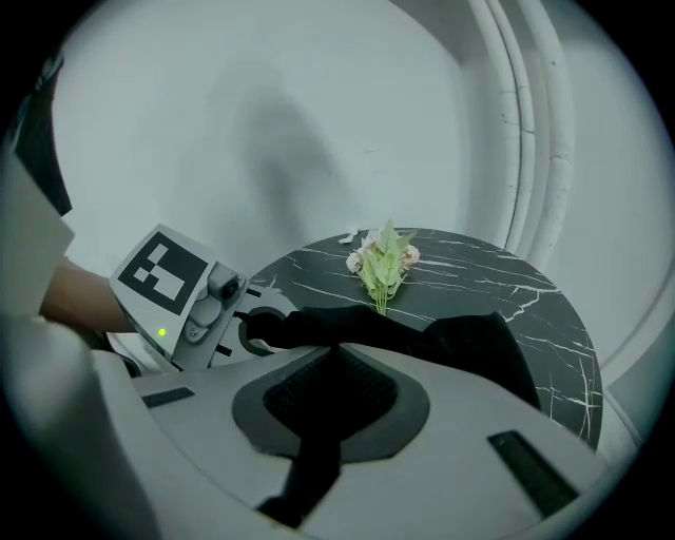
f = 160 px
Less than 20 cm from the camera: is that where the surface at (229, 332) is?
Yes.
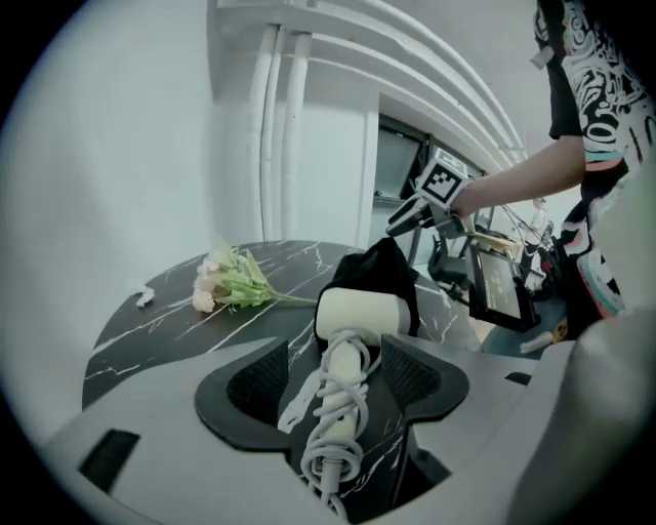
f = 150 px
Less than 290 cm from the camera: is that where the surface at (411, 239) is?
Yes.
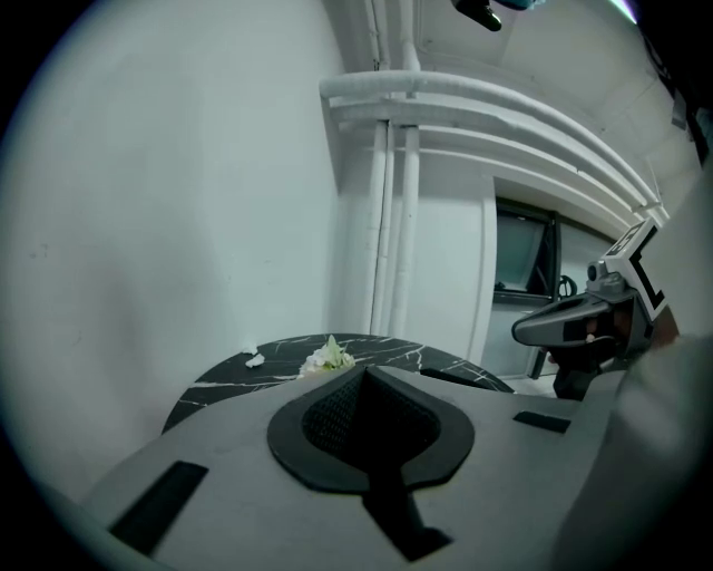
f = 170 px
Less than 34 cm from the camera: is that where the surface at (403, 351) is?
No.
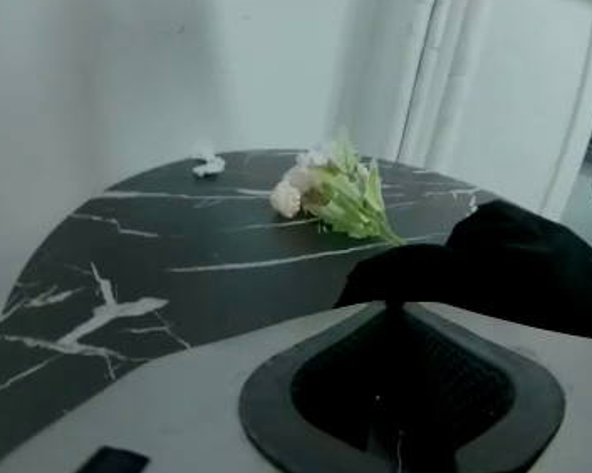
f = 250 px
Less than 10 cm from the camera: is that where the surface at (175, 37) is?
No.
